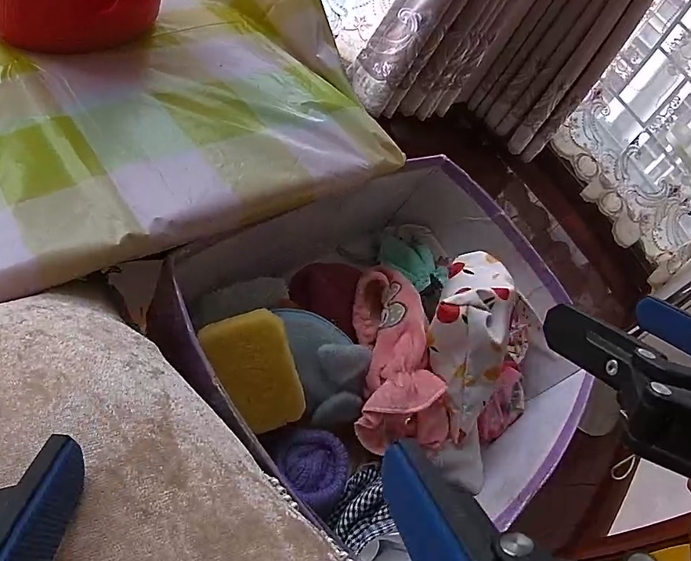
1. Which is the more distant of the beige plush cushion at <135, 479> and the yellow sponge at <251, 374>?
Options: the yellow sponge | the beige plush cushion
the yellow sponge
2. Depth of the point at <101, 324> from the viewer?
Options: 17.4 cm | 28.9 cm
17.4 cm
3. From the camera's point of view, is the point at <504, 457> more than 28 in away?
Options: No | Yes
No
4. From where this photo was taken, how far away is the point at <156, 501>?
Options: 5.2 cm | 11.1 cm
11.1 cm
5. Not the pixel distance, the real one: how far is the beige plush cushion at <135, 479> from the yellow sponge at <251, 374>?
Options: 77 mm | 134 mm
134 mm
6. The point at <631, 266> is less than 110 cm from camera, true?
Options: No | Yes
No
